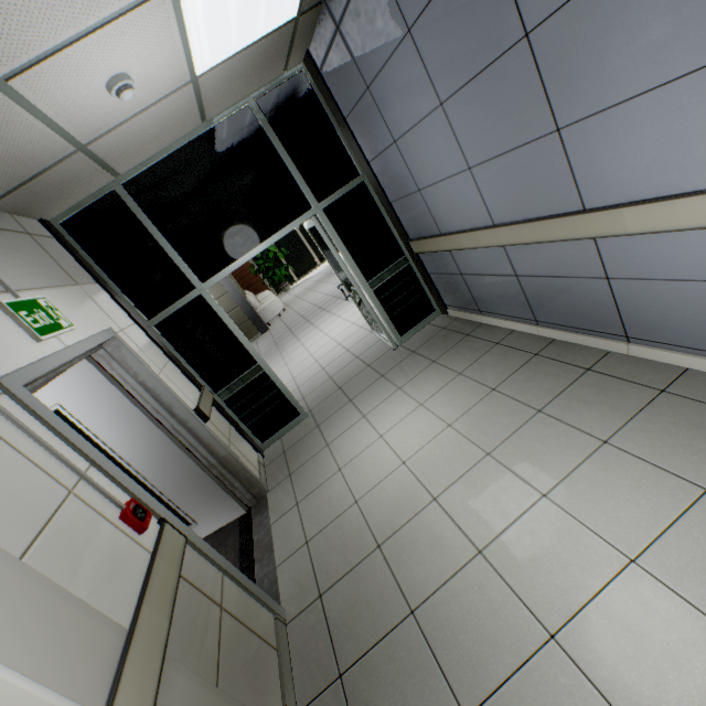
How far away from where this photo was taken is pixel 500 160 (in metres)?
2.43

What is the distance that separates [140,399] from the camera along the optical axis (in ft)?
10.3

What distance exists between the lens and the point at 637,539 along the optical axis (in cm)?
166

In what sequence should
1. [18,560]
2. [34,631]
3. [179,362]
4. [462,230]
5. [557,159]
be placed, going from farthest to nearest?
1. [179,362]
2. [462,230]
3. [557,159]
4. [18,560]
5. [34,631]

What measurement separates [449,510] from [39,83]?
134 inches

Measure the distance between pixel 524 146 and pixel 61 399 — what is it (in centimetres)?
401

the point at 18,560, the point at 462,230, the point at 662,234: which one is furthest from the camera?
the point at 462,230

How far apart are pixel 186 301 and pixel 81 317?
1.23 meters

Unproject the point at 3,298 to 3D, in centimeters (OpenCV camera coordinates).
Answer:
(-203, -32, 205)

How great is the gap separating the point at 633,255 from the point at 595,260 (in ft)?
0.82

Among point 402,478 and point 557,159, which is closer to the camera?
point 557,159

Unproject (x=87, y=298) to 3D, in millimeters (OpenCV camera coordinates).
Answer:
(-2291, -472, 3049)

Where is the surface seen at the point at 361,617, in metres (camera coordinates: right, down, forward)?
(0.05, 1.57, 2.09)

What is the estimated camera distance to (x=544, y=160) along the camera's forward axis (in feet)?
7.07

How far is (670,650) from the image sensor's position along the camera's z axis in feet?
4.38

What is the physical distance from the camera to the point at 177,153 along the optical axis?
3.59 metres

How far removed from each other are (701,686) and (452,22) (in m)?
3.29

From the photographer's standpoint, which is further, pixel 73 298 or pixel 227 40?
pixel 73 298

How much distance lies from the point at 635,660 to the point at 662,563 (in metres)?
0.41

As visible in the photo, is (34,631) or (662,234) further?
(662,234)

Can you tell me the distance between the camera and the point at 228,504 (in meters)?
3.57

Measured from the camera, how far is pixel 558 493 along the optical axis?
203 centimetres

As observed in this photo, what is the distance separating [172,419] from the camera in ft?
10.6
